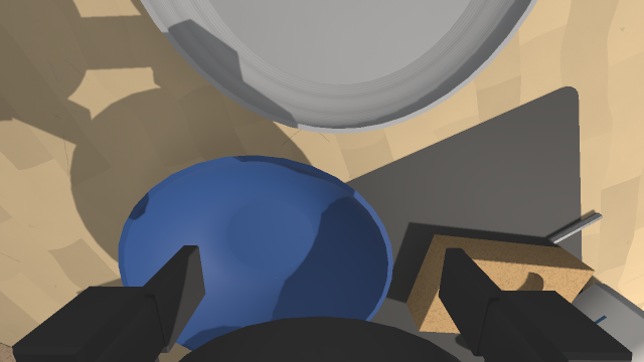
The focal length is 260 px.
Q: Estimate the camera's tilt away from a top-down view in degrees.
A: roughly 24°
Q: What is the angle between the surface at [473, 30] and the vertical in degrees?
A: roughly 68°
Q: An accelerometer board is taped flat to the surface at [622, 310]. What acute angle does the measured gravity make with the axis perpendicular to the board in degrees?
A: roughly 84°
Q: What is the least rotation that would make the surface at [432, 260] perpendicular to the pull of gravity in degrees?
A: roughly 90°
